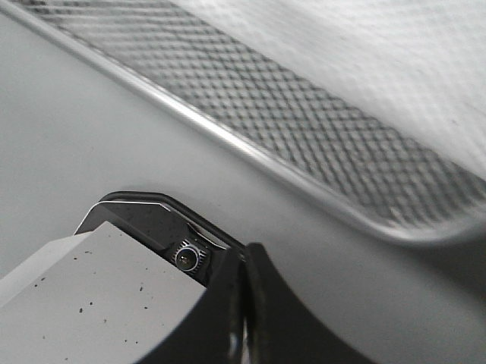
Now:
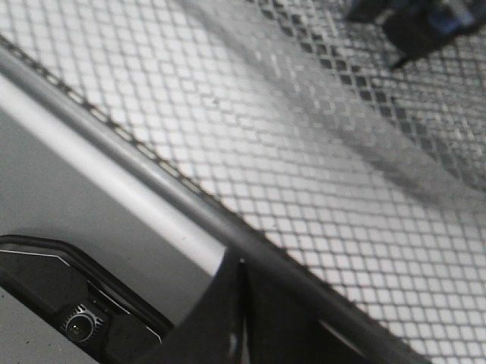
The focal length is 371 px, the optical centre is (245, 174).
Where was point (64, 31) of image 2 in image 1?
out of view
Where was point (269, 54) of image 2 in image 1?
out of view
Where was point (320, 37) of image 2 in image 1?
out of view
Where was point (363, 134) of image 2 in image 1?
out of view
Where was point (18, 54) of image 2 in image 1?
out of view
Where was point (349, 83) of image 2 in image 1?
out of view
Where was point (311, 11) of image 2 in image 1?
out of view
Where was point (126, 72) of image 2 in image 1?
out of view
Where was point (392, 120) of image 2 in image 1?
out of view
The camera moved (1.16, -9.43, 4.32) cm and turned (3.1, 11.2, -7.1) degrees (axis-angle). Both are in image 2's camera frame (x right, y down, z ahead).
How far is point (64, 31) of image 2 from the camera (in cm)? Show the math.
Same point in image 1: out of view, so can't triangulate
Estimated depth ≈ 15.0 cm
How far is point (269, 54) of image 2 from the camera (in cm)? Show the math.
Same point in image 1: out of view, so can't triangulate
Estimated depth ≈ 17.1 cm
